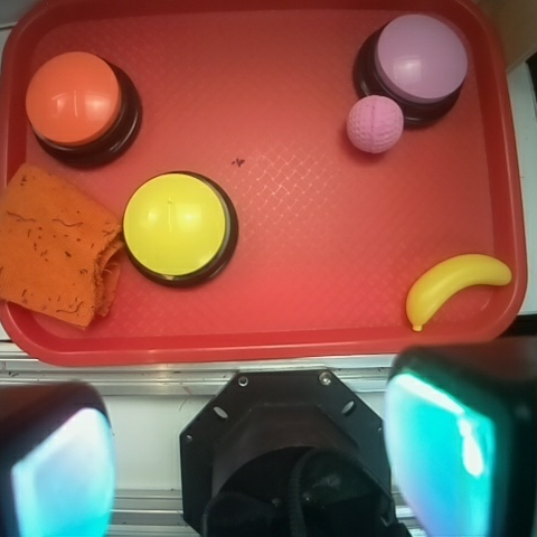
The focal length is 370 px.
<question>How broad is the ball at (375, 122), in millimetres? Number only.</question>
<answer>40</answer>
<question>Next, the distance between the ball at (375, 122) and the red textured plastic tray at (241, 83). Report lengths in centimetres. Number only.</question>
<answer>11.2</answer>
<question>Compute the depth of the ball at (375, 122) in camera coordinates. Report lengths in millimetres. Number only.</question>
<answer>260</answer>
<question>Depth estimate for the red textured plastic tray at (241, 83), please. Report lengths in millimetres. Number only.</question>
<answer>293</answer>
